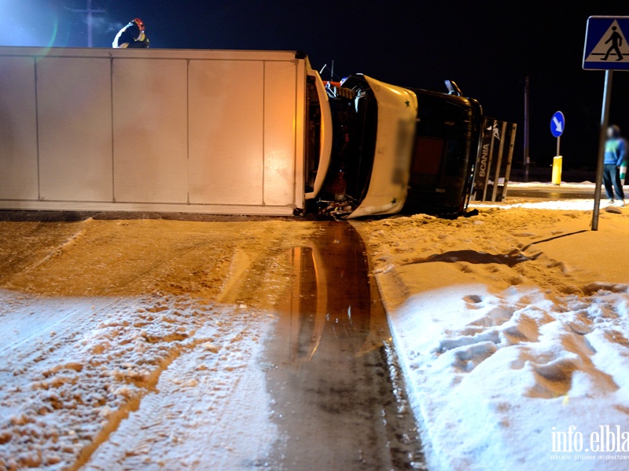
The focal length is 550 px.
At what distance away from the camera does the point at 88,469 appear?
2.53 metres

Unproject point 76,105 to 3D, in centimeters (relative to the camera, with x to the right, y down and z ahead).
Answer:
(-403, -220, 937)

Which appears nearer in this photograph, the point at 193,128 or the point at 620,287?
the point at 620,287

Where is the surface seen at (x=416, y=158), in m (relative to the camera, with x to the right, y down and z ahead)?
(1.91, -1.45, 10.29)

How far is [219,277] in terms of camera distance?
238 inches

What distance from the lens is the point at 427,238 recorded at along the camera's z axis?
27.2 feet

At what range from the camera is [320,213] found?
1087 centimetres

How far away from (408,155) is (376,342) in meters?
6.34

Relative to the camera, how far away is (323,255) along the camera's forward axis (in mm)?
7612

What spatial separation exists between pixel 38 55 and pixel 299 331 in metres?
7.56

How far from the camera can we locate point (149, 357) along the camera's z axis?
3.75m

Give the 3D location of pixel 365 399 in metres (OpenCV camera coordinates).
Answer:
(0.32, 1.02, 3.43)

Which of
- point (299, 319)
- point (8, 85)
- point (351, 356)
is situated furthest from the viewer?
point (8, 85)

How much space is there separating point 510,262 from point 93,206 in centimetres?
700

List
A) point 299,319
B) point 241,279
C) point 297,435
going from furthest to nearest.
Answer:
point 241,279 > point 299,319 > point 297,435

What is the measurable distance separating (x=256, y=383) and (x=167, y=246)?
4422 mm

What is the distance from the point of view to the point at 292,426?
120 inches

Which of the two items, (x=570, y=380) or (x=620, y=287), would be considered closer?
(x=570, y=380)

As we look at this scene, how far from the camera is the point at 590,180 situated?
89.6 ft

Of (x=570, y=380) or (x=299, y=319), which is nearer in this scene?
(x=570, y=380)

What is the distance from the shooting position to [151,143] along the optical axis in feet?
31.1

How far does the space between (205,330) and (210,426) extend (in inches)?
58.3

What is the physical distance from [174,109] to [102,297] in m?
4.96
